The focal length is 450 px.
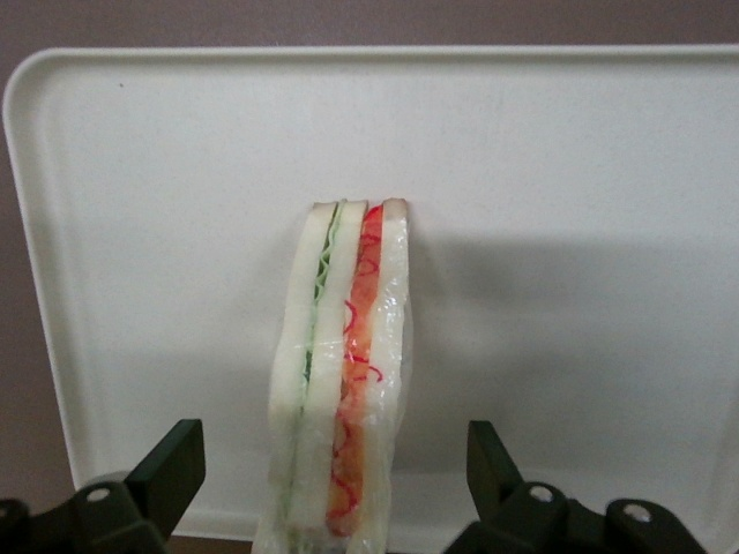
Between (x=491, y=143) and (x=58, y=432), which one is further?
(x=58, y=432)

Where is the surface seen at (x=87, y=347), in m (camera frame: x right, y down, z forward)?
(-0.161, 0.037, 0.251)

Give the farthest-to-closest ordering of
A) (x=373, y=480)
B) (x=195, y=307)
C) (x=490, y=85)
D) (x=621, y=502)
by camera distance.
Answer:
(x=195, y=307)
(x=490, y=85)
(x=373, y=480)
(x=621, y=502)

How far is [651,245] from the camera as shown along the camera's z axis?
0.213 metres

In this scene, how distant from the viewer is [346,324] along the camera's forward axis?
0.542ft

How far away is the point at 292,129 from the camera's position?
0.696ft

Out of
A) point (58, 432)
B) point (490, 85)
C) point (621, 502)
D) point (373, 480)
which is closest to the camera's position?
point (621, 502)

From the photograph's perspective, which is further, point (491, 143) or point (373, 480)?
point (491, 143)

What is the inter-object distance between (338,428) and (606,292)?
0.151 metres

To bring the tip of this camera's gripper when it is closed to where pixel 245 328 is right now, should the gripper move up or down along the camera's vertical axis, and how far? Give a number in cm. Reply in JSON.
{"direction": "up", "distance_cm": 2.8}

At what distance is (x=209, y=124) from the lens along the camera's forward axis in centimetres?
21.4

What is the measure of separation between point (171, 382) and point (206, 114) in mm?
147

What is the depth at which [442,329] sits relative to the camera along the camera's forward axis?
23.2cm

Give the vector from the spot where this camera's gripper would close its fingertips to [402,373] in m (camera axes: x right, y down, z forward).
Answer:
(0.023, -0.019, 0.003)

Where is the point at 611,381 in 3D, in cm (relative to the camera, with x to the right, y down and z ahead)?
(12.5, 5.2, 23.3)

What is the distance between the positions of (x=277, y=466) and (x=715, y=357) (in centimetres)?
21.9

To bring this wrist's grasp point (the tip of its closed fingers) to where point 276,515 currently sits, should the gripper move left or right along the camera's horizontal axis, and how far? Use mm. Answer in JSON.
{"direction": "left", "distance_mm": 21}

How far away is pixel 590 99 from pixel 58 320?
0.292 meters

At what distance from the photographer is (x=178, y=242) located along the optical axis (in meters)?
0.231

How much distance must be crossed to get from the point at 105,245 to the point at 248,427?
0.415 feet

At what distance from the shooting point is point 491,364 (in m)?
0.235

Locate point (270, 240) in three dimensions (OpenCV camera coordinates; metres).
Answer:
(-0.052, -0.021, 0.227)

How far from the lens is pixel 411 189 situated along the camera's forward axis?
0.215 meters

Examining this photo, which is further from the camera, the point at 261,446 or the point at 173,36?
the point at 261,446

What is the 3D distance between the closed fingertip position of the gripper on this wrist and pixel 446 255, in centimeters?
10.1

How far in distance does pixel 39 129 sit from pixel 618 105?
0.275 m

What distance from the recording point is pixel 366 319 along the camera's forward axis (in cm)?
16.6
